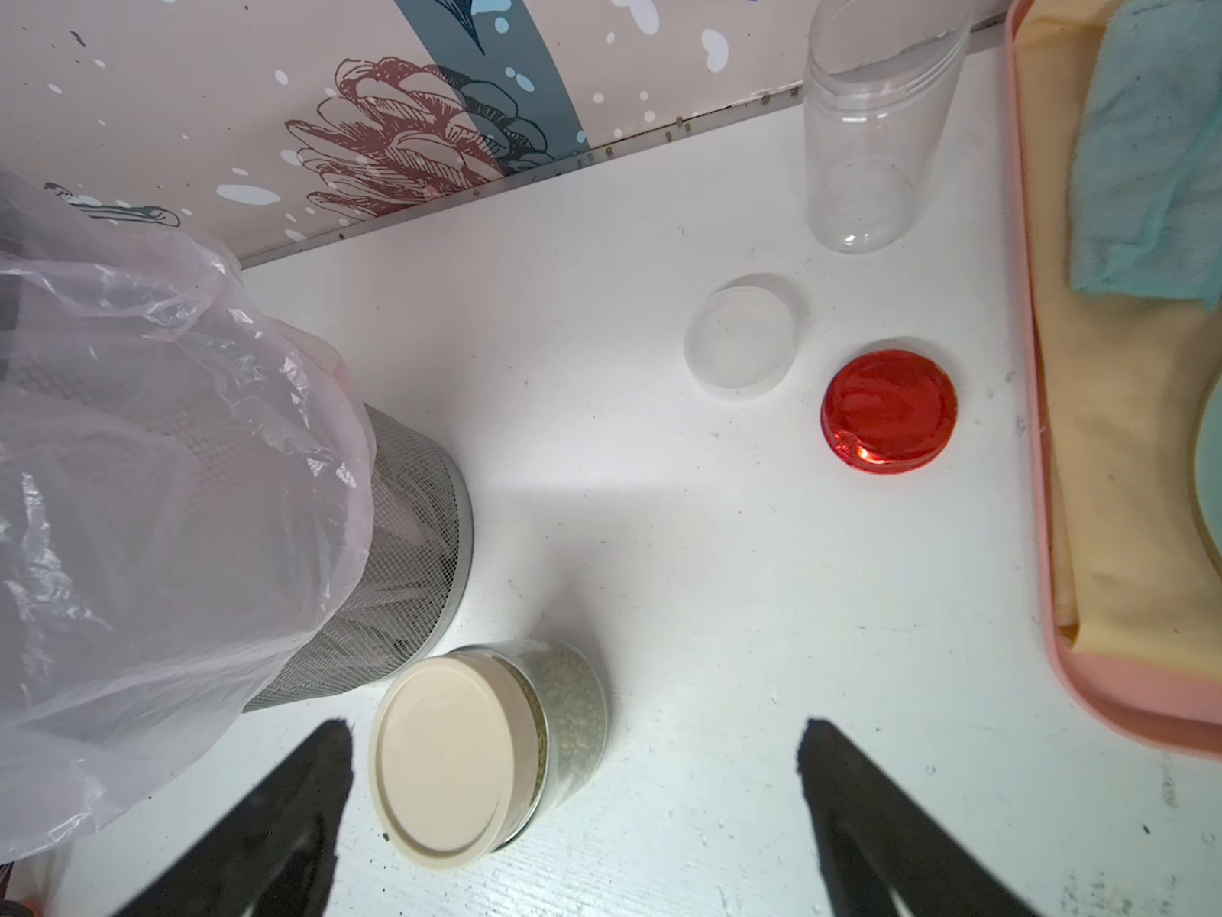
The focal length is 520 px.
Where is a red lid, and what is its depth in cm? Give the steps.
Pixel: (891, 396)
Edge pixels: (889, 350), (889, 473)
Span in the image = 473 - 350 = 123 px
Actual span ~ 6.4 cm
Depth = focal length * actual span / span in the image = 520 * 6.4 / 123 = 27.1 cm
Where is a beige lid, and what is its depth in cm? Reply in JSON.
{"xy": [454, 743], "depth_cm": 22.6}
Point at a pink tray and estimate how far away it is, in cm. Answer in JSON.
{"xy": [1166, 708], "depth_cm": 21.6}
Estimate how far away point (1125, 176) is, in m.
0.250
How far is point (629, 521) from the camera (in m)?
0.336
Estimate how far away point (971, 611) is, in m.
0.253
